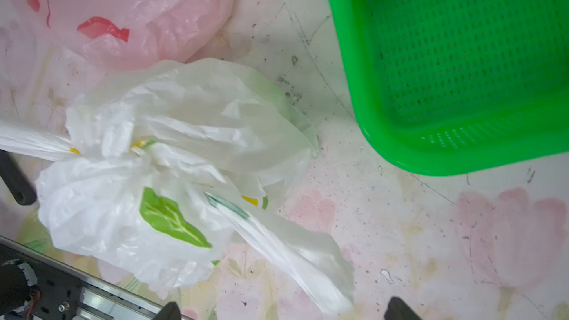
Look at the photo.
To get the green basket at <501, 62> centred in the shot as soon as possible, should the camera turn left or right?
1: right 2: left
1
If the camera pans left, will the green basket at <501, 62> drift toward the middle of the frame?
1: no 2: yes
1
